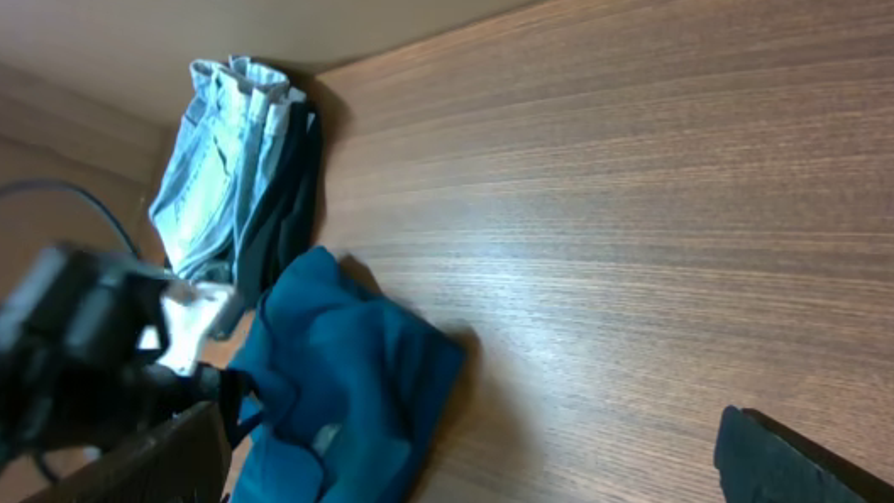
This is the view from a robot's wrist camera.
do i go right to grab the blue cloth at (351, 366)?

No

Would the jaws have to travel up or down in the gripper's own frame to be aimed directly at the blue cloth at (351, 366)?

Down

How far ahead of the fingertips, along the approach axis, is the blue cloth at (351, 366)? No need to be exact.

0.26 metres

